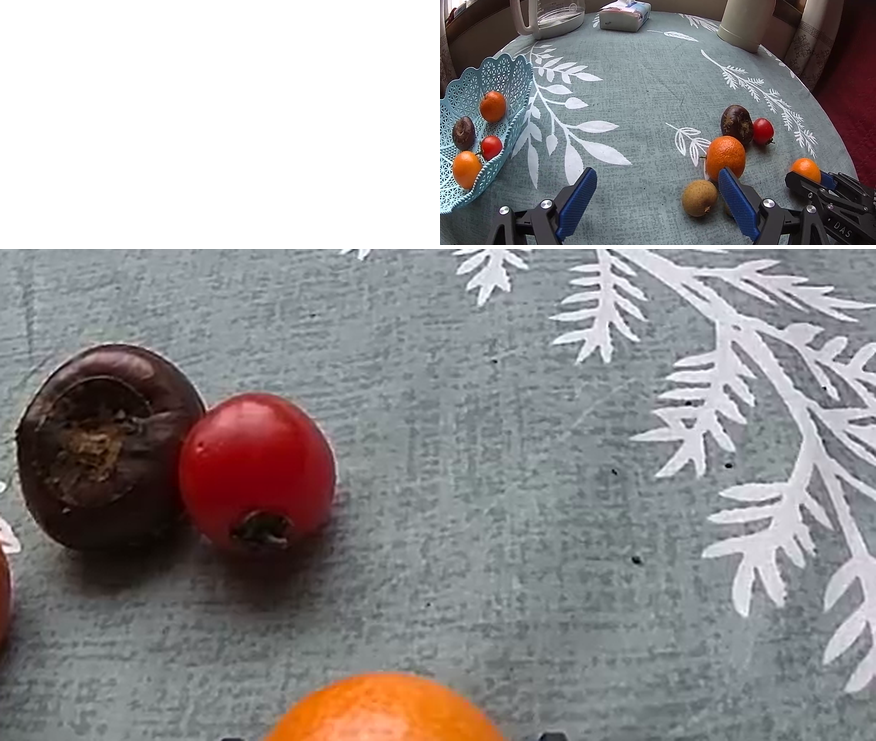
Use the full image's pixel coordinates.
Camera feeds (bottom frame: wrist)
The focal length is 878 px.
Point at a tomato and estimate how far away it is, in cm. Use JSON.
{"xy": [255, 471], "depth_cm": 15.2}
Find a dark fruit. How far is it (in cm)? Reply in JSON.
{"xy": [106, 464], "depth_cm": 16.5}
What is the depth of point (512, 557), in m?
0.15
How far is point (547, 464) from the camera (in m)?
0.16
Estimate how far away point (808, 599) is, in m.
0.13
